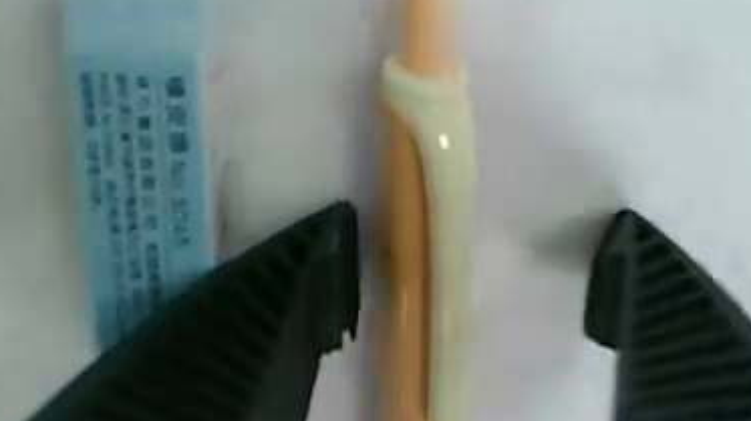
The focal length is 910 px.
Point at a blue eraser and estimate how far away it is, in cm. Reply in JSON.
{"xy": [137, 176], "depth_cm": 12.5}
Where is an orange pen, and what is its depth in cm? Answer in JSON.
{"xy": [419, 266], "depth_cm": 13.5}
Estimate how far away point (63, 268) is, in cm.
13.8
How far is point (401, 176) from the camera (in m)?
0.13
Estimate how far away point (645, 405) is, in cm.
9.1
